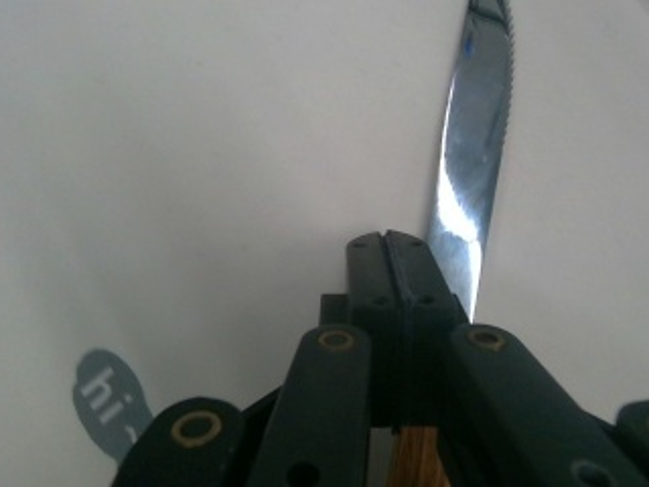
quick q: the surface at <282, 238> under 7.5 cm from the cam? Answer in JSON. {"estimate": false}
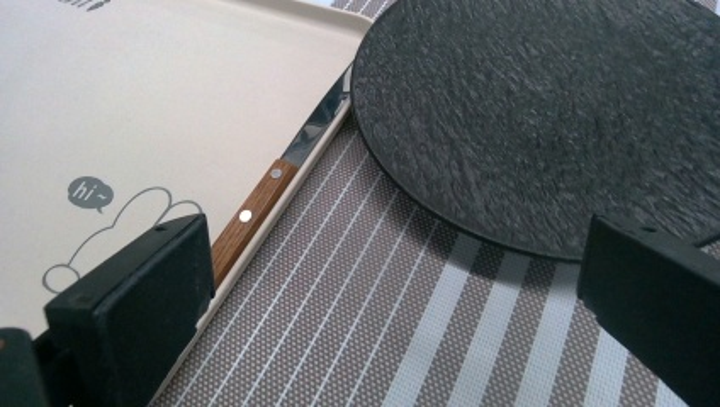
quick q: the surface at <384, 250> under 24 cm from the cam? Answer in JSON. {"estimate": true}
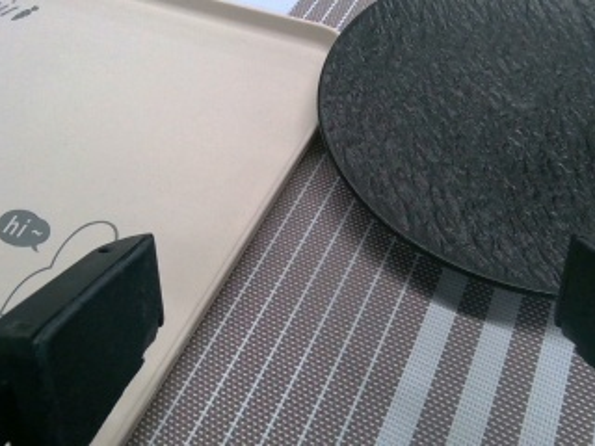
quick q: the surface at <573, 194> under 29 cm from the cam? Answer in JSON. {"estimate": true}
